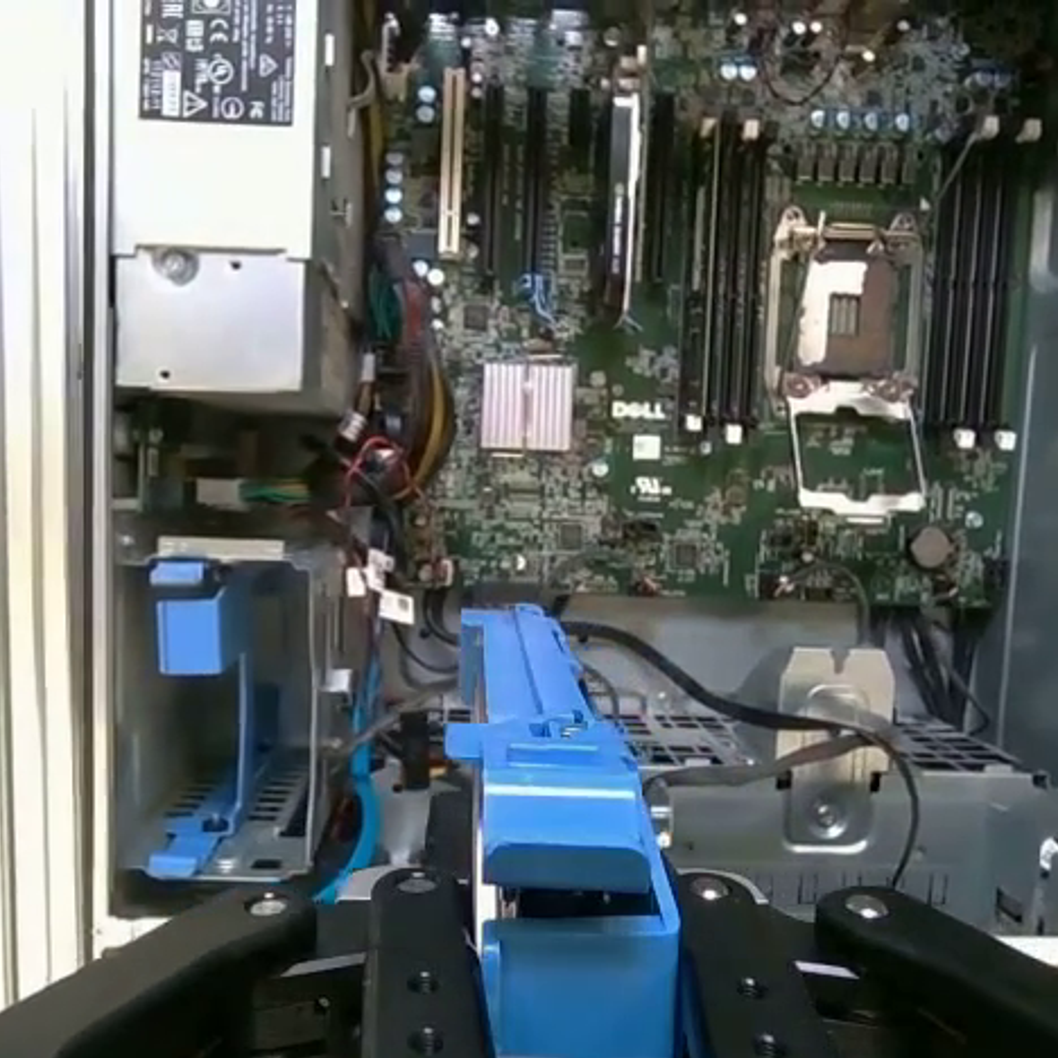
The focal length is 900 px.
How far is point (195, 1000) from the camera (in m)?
0.093
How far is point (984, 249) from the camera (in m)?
0.442
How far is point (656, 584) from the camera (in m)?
0.459
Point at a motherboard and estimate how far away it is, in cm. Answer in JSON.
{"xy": [715, 238], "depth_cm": 43.9}
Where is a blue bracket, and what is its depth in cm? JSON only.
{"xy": [579, 984], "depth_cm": 10.0}
